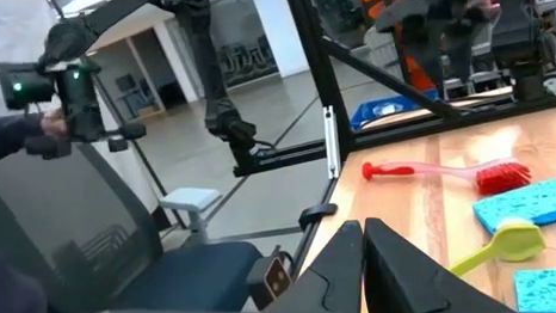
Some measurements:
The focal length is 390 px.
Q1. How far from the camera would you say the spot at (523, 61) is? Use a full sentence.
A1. The depth of the spot at (523, 61) is 25.0 inches.

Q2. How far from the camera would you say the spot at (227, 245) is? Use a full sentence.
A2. The depth of the spot at (227, 245) is 48.5 inches.

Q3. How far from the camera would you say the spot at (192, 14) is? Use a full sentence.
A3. The depth of the spot at (192, 14) is 32.6 inches.

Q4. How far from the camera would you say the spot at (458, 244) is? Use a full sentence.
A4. The depth of the spot at (458, 244) is 16.3 inches.

